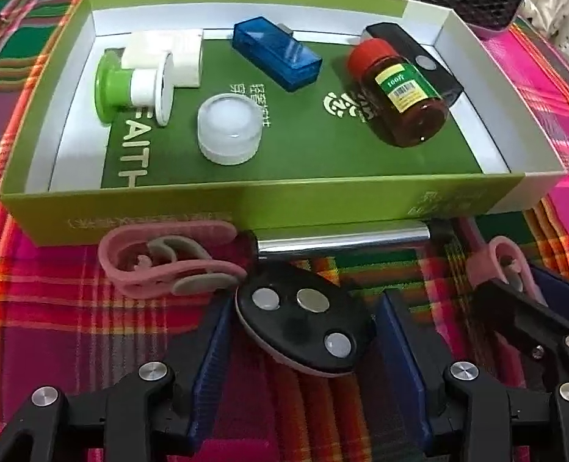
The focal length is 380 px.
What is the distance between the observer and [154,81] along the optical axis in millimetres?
140

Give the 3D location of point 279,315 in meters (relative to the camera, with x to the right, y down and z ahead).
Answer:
(-0.002, 0.026, 0.112)

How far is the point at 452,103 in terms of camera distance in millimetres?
189

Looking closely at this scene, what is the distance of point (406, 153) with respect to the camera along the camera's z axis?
0.177 m

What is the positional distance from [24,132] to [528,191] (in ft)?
0.715

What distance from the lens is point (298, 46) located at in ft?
0.597

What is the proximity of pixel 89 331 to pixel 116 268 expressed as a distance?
1.02 inches

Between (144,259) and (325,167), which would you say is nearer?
(144,259)

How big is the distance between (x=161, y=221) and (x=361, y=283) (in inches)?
3.01

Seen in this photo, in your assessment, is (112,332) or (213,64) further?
(213,64)

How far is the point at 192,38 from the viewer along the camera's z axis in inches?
6.47

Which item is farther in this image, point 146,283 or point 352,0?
point 352,0

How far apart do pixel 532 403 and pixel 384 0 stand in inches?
9.03

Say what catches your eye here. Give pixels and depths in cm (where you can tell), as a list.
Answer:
- white lid (228, 129): 14.4 cm
- green spool (121, 89): 14.0 cm
- white adapter (173, 52)
- brown bottle (402, 98): 15.7 cm
- chrome rod (341, 241): 14.1 cm

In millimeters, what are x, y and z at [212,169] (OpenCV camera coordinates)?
(-30, -25, 154)

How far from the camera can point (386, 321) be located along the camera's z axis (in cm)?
10.4

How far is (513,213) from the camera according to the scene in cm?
17.1

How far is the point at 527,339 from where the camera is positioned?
0.344 feet
